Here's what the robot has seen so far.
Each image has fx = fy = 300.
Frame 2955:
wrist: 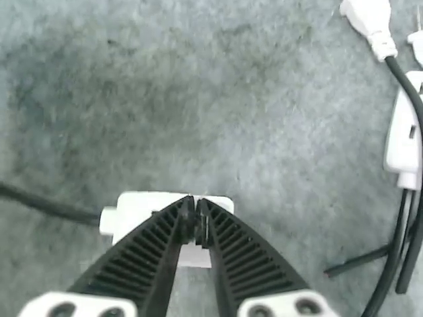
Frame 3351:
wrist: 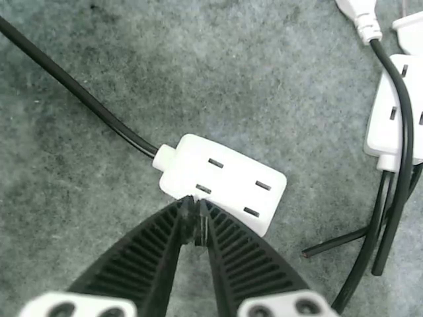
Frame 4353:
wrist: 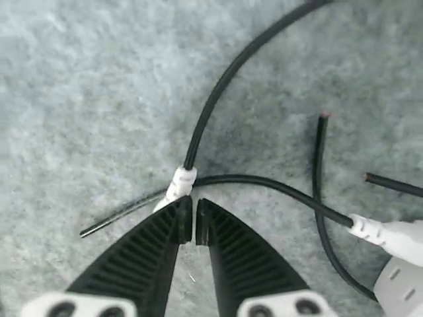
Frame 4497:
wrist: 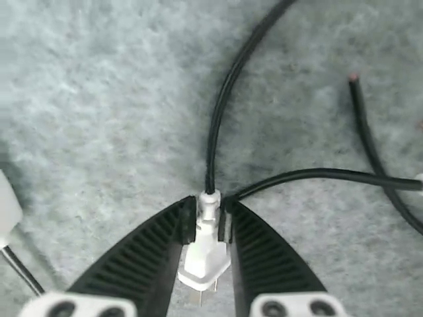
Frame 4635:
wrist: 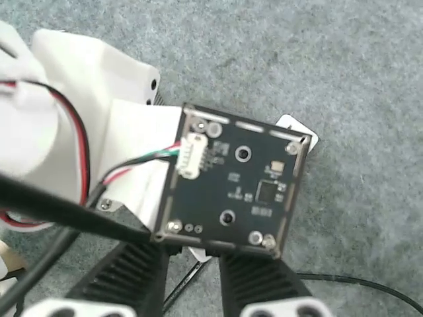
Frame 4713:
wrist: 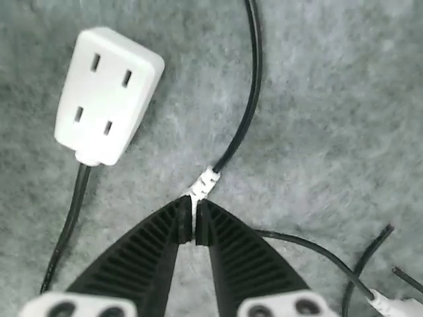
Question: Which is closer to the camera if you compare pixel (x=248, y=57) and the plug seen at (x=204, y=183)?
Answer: pixel (x=248, y=57)

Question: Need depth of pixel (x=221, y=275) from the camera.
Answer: about 3.6 inches

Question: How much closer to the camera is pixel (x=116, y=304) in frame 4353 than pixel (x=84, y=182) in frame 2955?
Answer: 2.8 inches

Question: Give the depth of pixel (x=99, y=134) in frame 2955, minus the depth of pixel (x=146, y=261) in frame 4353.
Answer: 2.2 inches

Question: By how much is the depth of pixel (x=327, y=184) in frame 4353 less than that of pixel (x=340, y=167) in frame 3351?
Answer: 0.9 inches

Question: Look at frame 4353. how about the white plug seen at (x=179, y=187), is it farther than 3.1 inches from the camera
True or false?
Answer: true

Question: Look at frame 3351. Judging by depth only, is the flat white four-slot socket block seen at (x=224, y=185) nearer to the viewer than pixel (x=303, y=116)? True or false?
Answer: true

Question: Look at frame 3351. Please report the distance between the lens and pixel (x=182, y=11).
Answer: about 6.1 inches

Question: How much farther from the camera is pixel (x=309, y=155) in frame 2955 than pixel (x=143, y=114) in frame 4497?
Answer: 1.6 inches

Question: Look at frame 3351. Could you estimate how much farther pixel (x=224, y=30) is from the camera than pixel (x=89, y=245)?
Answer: about 0.9 inches

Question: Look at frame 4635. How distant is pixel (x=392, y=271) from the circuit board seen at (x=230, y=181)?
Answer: about 7.2 inches

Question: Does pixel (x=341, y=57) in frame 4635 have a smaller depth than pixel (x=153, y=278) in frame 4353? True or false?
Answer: false

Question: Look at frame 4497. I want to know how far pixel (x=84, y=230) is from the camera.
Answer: about 5.7 inches

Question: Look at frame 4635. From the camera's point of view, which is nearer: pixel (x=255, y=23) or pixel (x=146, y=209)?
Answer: pixel (x=146, y=209)

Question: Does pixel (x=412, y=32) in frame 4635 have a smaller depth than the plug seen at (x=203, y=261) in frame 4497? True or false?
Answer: false

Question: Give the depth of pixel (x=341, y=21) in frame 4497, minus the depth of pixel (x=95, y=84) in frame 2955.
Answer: -1.9 inches

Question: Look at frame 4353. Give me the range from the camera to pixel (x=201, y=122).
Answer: about 4.7 inches

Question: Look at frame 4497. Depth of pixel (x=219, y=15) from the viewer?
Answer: about 4.0 inches

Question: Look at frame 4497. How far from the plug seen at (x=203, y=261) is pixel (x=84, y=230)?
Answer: about 2.4 inches

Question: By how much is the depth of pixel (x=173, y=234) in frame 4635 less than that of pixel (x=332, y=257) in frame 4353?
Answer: 2.2 inches

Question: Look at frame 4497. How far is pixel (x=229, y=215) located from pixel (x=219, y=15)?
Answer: about 2.8 inches

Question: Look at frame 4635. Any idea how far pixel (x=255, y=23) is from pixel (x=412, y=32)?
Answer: about 4.7 inches

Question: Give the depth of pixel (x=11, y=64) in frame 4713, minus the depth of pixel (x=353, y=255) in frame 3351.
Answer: -0.8 inches

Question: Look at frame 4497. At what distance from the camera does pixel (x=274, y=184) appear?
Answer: about 5.0 inches

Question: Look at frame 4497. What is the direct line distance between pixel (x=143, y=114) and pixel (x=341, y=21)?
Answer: about 3.0 inches

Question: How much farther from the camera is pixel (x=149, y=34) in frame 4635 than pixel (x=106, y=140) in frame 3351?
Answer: 3.6 inches

